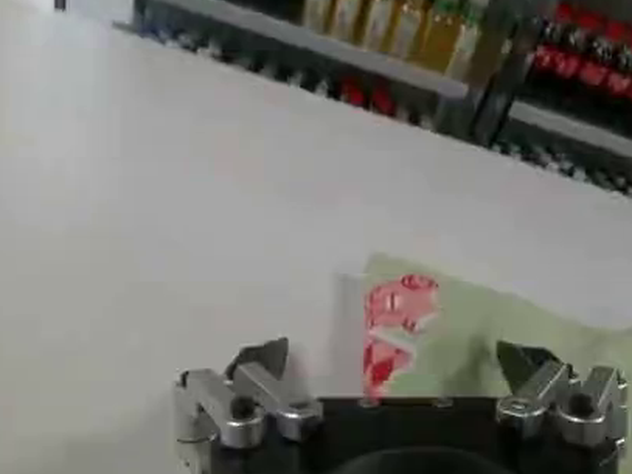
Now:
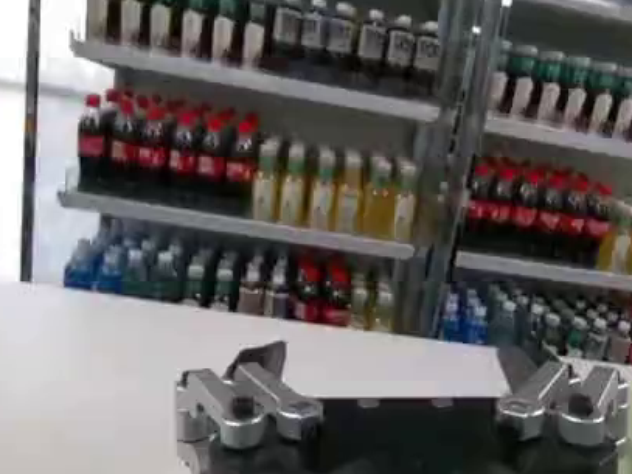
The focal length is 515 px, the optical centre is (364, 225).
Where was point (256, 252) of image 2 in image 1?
[299, 66]
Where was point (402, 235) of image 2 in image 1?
[458, 71]
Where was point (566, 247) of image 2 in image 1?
[627, 116]
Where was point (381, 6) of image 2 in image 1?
out of view
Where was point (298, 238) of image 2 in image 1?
[346, 56]
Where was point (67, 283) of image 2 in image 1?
hidden
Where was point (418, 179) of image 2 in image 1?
[486, 11]
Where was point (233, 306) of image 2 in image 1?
hidden
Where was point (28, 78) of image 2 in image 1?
out of view
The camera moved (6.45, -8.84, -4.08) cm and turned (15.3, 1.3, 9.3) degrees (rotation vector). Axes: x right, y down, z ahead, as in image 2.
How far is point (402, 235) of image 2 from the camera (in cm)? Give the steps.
Same point in image 1: (458, 71)
Lens distortion: small
Without the rotation = (458, 71) rotated by (-15.3, -1.3, -9.3) degrees = (428, 201)
Disparity in y = 201 - 235 = -34 px
Pixels from centre = 201 - 225 = -24 px
Depth = (focal length * move down - pixels from centre * move ahead) / disparity = (515 * (-8.84) - (-24) * (-4.08)) / (-34) = (-4552.6 - 97.92) / (-34) = -4650.52 / (-34) = 136.8 cm
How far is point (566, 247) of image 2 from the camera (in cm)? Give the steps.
Same point in image 1: (627, 116)
Lens distortion: small
Without the rotation = (627, 116) rotated by (-15.3, -1.3, -9.3) degrees = (596, 217)
Disparity in x = 596 - 566 = 30 px
Pixels from centre = 596 - 364 = 232 px
Depth = (focal length * move right - pixels from centre * move ahead) / disparity = (515 * 6.45 - 232 * (-4.08)) / 30 = (3321.75 - (-946.56)) / 30 = 4268.31 / 30 = 142.3 cm
